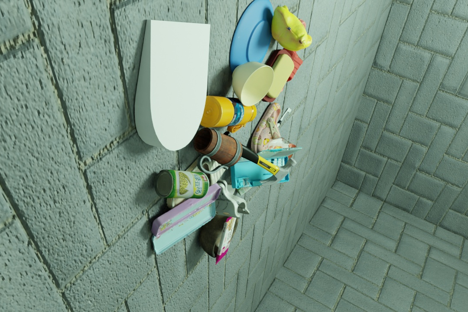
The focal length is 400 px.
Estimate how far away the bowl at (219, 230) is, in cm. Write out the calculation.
Opposite edges: (226, 216), (210, 256)
True size: about 14.7 cm
Size in the image = sqrt((226 - 210)^2 + (256 - 216)^2) = 43 px
Distance = focal length * true size / size in the image = 400 * 14.7 / 43 = 136.7 cm
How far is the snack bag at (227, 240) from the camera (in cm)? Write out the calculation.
Opposite edges: (231, 216), (217, 263)
True size: about 16.3 cm
Size in the image = sqrt((231 - 217)^2 + (263 - 216)^2) = 49 px
Distance = focal length * true size / size in the image = 400 * 16.3 / 49 = 133.1 cm
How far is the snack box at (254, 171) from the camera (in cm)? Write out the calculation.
Opposite edges: (263, 157), (240, 194)
True size: about 15.7 cm
Size in the image = sqrt((263 - 240)^2 + (194 - 157)^2) = 44 px
Distance = focal length * true size / size in the image = 400 * 15.7 / 44 = 142.7 cm
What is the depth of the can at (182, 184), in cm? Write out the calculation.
Opposite edges: (154, 183), (209, 185)
True size: about 13.2 cm
Size in the image = sqrt((209 - 154)^2 + (185 - 183)^2) = 55 px
Distance = focal length * true size / size in the image = 400 * 13.2 / 55 = 96.0 cm
